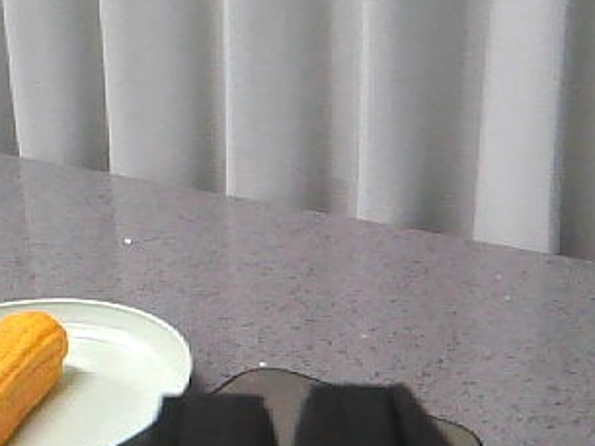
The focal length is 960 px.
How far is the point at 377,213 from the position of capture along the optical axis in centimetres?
82.9

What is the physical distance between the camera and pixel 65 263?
2.443 ft

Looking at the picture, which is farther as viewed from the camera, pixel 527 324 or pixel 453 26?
pixel 453 26

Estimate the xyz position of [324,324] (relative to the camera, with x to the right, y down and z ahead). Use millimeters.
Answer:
(18, 67, 638)

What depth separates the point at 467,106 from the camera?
78.2 centimetres

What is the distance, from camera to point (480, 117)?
0.772 meters

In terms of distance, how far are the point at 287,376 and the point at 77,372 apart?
144 millimetres

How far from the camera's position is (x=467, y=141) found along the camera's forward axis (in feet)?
2.595

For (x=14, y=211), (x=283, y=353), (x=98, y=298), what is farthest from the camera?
(x=14, y=211)

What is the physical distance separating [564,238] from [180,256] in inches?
11.87

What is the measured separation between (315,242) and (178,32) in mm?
261

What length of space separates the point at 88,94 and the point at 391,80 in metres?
0.364

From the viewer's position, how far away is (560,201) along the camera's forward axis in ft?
2.475

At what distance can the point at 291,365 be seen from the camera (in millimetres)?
587

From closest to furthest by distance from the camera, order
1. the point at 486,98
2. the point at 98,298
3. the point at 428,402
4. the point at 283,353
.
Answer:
the point at 428,402 < the point at 283,353 < the point at 98,298 < the point at 486,98

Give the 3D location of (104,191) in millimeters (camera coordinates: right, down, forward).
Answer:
(-184, -30, 909)

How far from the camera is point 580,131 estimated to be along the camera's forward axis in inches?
28.86

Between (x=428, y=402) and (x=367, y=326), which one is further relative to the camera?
(x=367, y=326)

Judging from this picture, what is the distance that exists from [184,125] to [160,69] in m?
0.059

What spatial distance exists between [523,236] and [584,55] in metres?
0.148

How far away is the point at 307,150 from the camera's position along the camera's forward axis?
86.9 centimetres

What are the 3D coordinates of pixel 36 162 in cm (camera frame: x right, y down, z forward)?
(-27.6, -6.4, 100.5)

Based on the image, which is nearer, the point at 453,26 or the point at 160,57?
the point at 453,26
